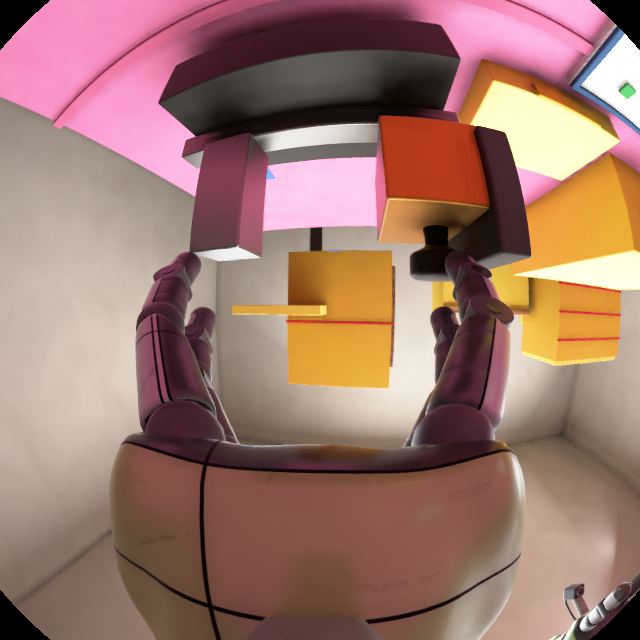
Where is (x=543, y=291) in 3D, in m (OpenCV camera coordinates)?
(1.024, -0.131, 0.830)

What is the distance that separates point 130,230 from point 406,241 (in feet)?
5.635

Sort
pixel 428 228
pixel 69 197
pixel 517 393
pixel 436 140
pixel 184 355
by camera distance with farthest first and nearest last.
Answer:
pixel 517 393 > pixel 69 197 > pixel 428 228 > pixel 436 140 > pixel 184 355

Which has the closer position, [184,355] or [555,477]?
[184,355]

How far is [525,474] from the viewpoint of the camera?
1353 mm

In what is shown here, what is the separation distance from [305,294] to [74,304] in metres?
1.225

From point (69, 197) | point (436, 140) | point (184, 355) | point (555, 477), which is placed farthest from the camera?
point (555, 477)

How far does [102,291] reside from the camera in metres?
1.056

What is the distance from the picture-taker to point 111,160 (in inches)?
36.26

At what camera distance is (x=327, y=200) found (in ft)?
1.591

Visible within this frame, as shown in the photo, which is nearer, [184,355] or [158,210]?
[184,355]

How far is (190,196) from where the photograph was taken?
1.771 m

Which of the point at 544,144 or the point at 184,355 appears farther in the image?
the point at 544,144

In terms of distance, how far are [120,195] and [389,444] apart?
9.484 ft

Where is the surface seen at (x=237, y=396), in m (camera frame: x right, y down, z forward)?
(-0.822, 0.763, 2.345)

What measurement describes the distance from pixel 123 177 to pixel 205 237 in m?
1.687

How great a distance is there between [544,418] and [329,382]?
263.2cm

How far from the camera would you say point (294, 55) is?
87 millimetres

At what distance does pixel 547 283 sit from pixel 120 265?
2273 millimetres

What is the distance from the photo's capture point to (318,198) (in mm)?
475

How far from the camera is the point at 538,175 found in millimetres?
247

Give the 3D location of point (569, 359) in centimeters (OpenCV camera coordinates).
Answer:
(109.6, 17.3, 71.0)

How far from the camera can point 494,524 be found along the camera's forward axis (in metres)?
0.022
